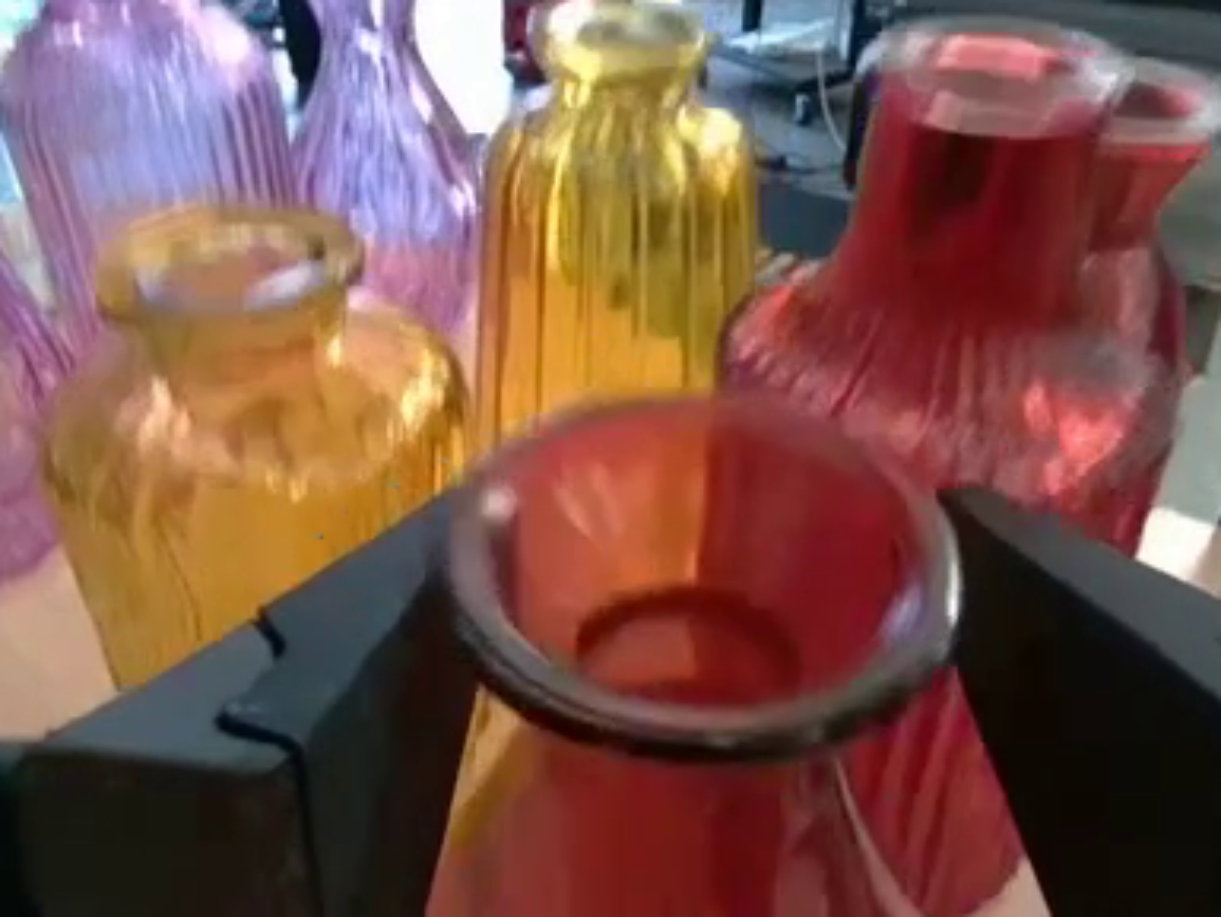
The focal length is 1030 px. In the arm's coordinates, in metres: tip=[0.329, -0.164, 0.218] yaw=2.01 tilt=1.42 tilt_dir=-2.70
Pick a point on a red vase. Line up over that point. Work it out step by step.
Red vase: pixel (696, 652)
Going straight down, the gripper lands at: (725, 528)
Error right in the image ≈ -0.004 m
Error up in the image ≈ -0.015 m
Image right, in the arm's axes = (cos(yaw), sin(yaw)) = (cos(2.01), sin(2.01)) = (-0.425, 0.905)
Image up, in the arm's axes = (-sin(yaw), cos(yaw)) = (-0.905, -0.425)
Move = error right × image right + error up × image up = -0.004 × (-0.425, 0.905) + (-0.015) × (-0.905, -0.425) = (0.015, 0.003) m
Target = tip + move = (0.329, -0.164) + (0.015, 0.003) = (0.344, -0.161) m
Length of the move = √(0.015² + 0.003²) = 0.015 m
Lined up before the move (within 0.02 m)? 0.015 < 0.02, so yes
